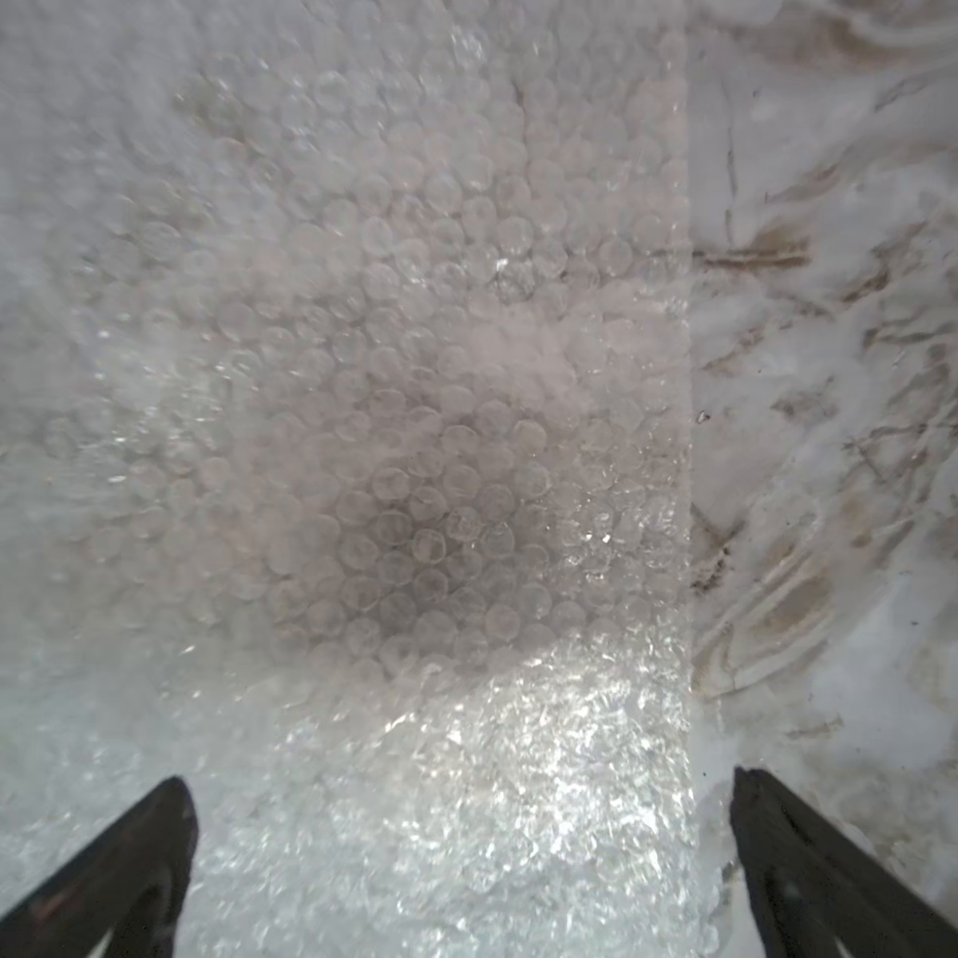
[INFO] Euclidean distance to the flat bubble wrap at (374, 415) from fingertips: 3.6 inches
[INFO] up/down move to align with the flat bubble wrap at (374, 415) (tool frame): 1.4 inches up
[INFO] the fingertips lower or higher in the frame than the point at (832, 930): higher
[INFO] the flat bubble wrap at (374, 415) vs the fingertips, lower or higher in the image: higher
